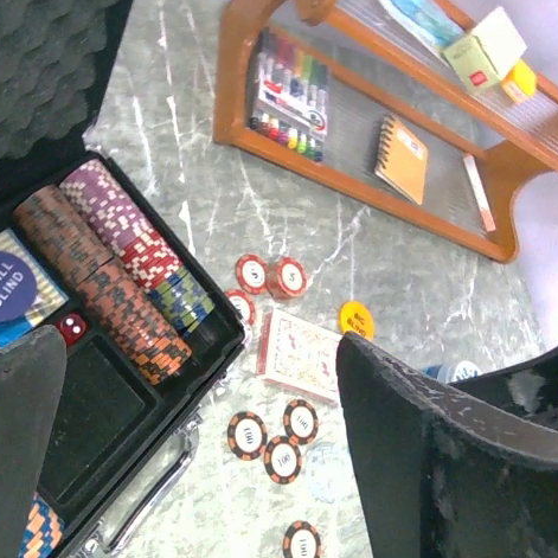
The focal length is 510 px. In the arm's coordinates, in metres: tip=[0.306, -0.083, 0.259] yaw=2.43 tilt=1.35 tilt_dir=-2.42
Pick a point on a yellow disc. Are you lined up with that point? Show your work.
Yellow disc: at (356, 315)
Where the gripper would land, going straight down: (17, 430)
Offset right in the image ≈ 0.326 m
Offset up in the image ≈ 0.145 m
Image right, in the arm's axes = (cos(yaw), sin(yaw)) = (cos(2.43), sin(2.43)) = (-0.757, 0.653)
Image up, in the arm's axes = (-sin(yaw), cos(yaw)) = (-0.653, -0.757)
Move = offset right * image right + offset up * image up = 0.326 * (-0.757, 0.653) + 0.145 * (-0.653, -0.757) = (-0.341, 0.103) m
Goal = tip + move = (0.306, -0.083) + (-0.341, 0.103) = (-0.035, 0.020) m
Length of the move = sqrt((-0.341)^2 + 0.103^2) = 0.356 m
Lined up (within 0.02 m)? 0.356 >= 0.02, so no
